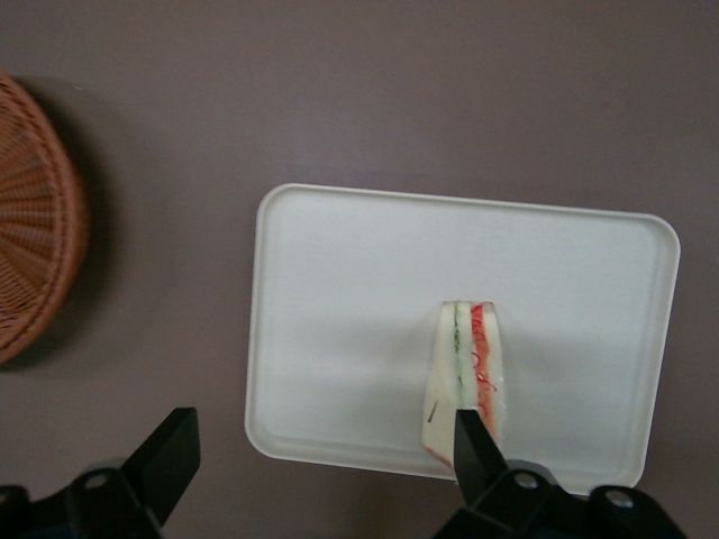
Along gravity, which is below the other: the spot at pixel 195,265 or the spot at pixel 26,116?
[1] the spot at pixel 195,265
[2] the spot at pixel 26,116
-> 1
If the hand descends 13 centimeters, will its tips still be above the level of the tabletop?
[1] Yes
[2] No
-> 1
